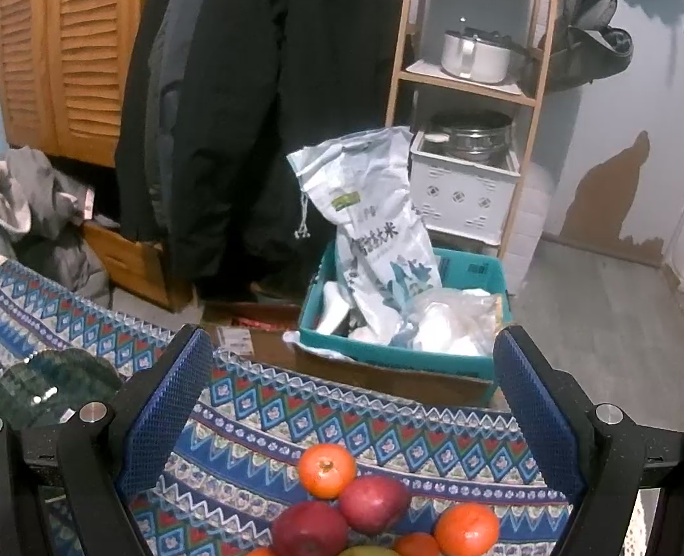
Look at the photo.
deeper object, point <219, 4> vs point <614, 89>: point <614, 89>
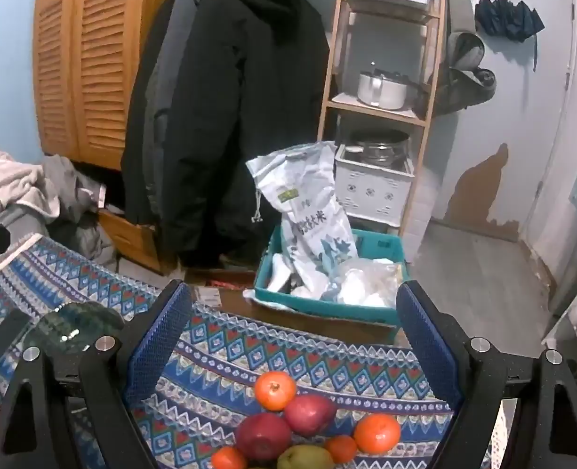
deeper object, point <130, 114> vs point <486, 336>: point <486, 336>
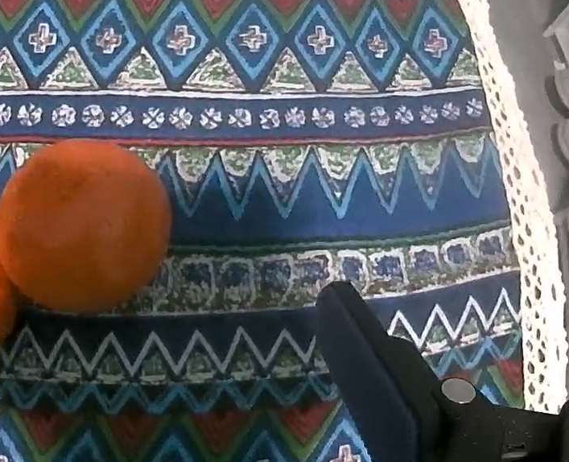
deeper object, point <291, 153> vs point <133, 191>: point <291, 153>
